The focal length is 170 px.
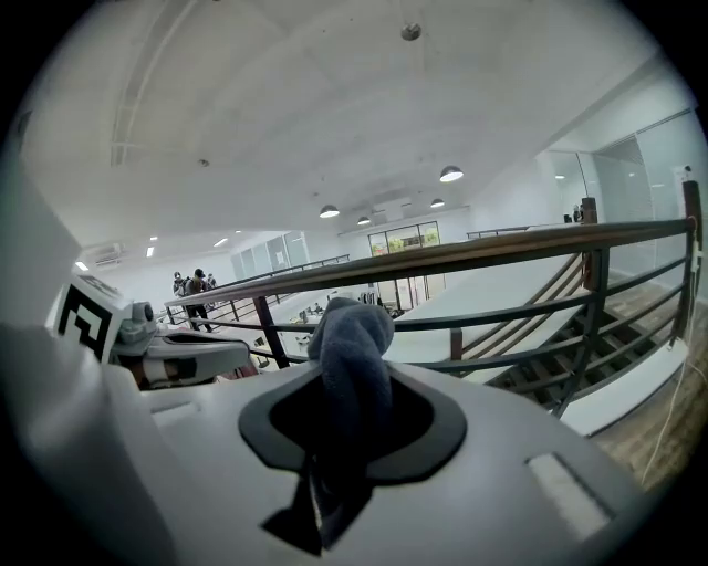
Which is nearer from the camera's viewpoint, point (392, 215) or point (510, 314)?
point (510, 314)

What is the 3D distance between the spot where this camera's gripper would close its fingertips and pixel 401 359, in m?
2.447

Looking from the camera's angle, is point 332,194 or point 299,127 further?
point 332,194

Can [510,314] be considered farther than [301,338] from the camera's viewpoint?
No

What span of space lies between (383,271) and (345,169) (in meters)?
4.596

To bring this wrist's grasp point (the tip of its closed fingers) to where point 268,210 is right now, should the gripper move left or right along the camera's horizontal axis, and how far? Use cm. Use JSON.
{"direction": "left", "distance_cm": 233.7}

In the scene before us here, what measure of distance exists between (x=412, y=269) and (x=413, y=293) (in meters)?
8.292

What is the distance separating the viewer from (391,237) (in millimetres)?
8031

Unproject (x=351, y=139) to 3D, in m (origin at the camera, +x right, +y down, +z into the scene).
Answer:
(-0.173, -2.984, 2.970)

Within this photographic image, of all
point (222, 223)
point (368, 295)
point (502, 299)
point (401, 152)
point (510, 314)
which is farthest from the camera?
point (368, 295)

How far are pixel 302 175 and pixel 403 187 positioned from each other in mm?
3601

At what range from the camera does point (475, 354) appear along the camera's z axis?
5.896 ft

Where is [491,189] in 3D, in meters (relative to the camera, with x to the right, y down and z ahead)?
(3.636, -2.483, 3.580)

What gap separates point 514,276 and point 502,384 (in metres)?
1.374

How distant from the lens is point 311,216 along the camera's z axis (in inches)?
219.47

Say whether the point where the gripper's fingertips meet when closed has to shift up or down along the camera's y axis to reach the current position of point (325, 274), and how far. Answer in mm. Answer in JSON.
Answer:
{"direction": "up", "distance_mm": 69}

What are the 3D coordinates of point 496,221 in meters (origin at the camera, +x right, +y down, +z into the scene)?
(3.974, -1.691, 3.948)

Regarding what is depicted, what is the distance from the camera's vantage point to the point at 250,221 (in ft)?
11.484

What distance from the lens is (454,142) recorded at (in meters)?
3.111

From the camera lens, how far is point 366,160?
380.3 centimetres

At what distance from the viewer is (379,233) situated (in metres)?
8.132

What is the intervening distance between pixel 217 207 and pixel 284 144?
1.821m

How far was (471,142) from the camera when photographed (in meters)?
3.012

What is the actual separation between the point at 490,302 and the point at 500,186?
11.586 feet

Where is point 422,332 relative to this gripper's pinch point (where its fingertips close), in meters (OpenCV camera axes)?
(0.812, 0.622, 1.927)

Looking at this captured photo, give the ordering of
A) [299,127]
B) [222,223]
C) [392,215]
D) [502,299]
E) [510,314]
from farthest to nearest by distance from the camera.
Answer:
1. [392,215]
2. [222,223]
3. [299,127]
4. [502,299]
5. [510,314]

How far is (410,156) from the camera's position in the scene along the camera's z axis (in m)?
3.791
